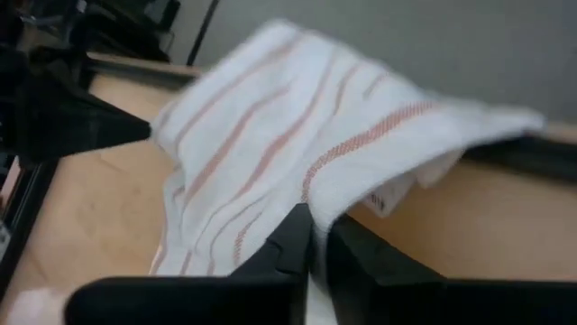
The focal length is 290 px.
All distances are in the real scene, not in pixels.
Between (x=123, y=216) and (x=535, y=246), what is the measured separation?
38.4cm

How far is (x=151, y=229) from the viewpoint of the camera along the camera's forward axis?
0.318 meters

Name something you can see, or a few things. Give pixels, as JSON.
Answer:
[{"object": "cloth", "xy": [297, 143]}]

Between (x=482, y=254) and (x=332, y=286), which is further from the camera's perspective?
(x=482, y=254)

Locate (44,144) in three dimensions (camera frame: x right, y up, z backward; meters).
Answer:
(-0.173, 0.014, -0.205)

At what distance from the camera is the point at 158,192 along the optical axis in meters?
0.325

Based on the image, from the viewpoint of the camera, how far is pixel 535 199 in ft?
0.524

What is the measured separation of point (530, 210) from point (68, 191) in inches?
21.01

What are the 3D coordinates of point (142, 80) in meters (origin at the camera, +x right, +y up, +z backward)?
(-0.188, 0.108, -0.375)

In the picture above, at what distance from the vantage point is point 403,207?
19.3 centimetres

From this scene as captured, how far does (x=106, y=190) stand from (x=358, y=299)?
15.81 inches

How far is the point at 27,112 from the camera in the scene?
18.7 centimetres

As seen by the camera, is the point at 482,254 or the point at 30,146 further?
the point at 30,146

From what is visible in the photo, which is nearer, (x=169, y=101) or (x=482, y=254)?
(x=482, y=254)

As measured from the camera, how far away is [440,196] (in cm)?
18.4

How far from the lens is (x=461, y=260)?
171 mm

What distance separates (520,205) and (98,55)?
54.9cm

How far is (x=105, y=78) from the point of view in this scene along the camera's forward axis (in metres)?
0.436
